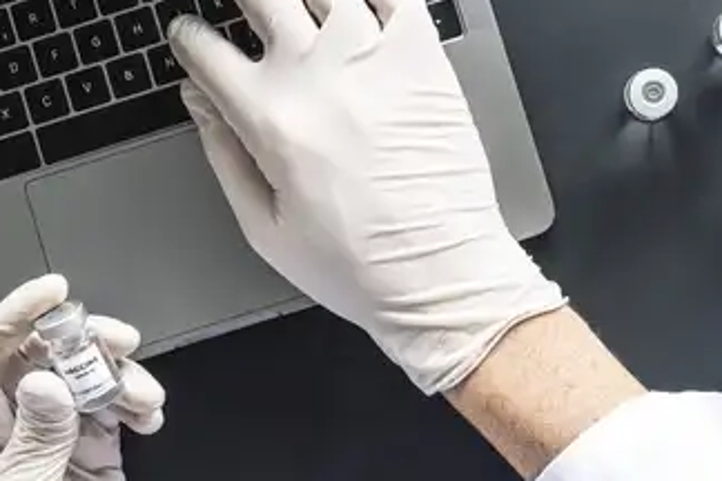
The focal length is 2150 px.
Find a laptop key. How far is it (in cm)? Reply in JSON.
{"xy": [112, 125], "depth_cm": 94.3}
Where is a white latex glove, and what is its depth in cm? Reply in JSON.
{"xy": [357, 156], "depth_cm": 92.7}
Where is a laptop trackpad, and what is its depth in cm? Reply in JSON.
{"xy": [152, 243], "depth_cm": 94.7}
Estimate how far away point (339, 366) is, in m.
0.97
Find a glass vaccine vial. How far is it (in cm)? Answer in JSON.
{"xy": [79, 357], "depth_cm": 87.6}
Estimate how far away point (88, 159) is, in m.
0.94
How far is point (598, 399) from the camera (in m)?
0.90
